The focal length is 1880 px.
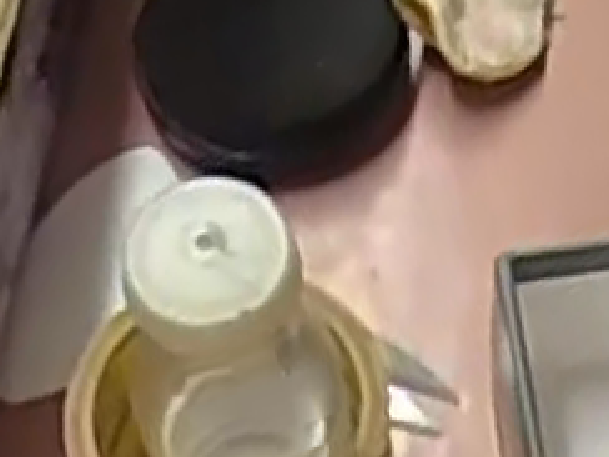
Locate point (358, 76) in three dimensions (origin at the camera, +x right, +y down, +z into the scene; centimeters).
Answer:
(1.8, -5.1, 63.5)

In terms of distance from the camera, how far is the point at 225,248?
433 mm

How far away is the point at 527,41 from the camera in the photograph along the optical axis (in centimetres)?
65.8

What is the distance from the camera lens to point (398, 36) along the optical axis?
64.3 centimetres

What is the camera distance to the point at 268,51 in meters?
0.643

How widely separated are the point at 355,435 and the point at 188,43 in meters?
0.185

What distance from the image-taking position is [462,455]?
1.972 feet

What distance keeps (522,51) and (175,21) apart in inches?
4.78

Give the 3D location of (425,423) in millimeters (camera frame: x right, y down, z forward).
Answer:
(39, 63, 610)

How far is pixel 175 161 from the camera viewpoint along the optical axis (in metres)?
0.653

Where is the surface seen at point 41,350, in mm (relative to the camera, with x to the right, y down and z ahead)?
(-85, 40, 629)

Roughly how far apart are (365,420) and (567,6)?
219mm

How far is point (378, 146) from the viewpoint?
25.81 inches

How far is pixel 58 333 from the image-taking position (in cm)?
63.2

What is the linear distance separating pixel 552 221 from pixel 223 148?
11.5 centimetres

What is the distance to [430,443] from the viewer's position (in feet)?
1.983
